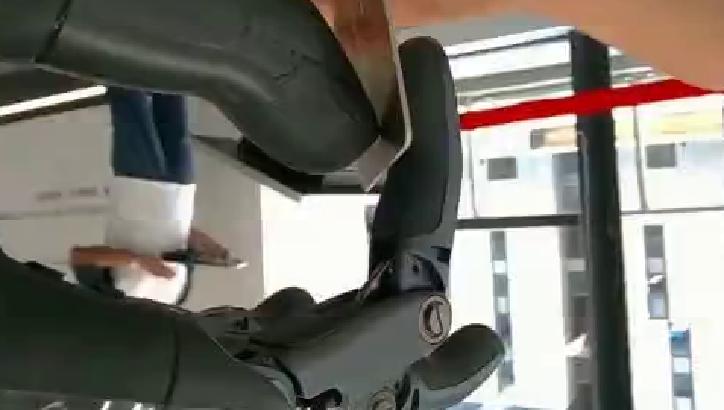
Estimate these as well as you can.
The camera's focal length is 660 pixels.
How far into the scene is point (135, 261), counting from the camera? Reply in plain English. From the lens, point (135, 261) is about 2.49 metres away.
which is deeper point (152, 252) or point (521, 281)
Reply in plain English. Of point (152, 252) and point (521, 281), the one farther from the camera is point (521, 281).
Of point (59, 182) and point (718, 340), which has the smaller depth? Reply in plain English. From the camera's viewpoint, the closer of point (59, 182) and point (718, 340) is point (718, 340).
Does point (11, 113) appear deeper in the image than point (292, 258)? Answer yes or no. yes
